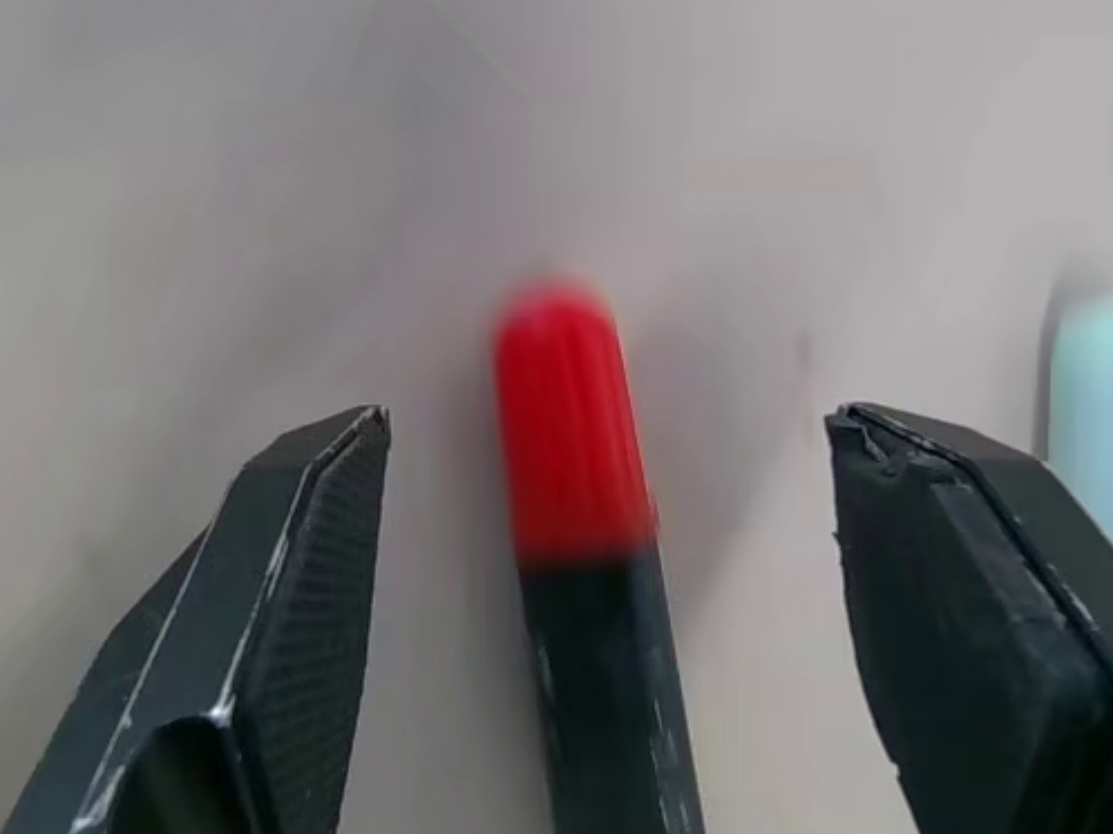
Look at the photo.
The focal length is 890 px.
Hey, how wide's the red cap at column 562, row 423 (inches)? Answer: ~0.7 inches
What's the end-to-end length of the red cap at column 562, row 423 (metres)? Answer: ~0.038 metres
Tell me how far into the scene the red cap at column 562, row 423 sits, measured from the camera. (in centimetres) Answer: ~11.3 centimetres
